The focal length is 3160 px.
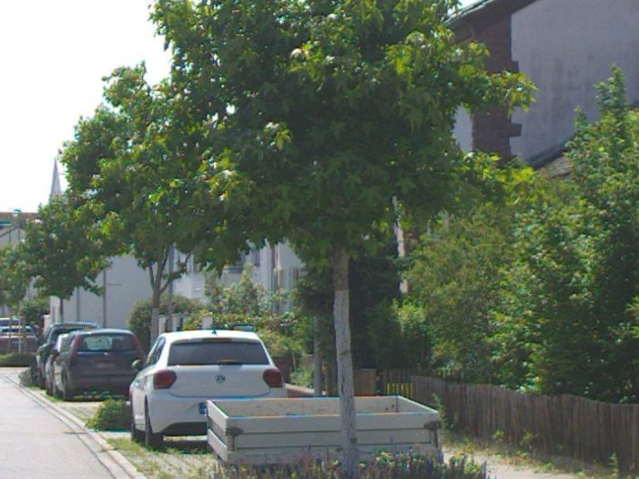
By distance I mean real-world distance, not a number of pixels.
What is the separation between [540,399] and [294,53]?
44.9ft

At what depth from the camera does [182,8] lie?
870 inches

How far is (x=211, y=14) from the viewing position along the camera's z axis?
22.2 m

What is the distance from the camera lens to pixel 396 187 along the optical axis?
2154 cm

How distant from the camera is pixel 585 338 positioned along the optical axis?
3295 centimetres

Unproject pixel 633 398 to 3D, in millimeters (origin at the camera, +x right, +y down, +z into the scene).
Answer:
(3210, 1626, 32549)

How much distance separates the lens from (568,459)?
109 ft

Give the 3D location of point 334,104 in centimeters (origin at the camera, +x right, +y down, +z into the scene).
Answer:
(10, -91, 2157)

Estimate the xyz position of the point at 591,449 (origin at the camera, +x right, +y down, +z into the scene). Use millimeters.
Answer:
(2729, 2101, 31851)

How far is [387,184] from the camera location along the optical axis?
21599mm

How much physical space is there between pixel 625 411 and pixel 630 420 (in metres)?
3.23

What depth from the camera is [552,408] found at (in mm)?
33869

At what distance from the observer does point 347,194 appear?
21.3m

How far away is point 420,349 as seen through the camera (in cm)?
4897
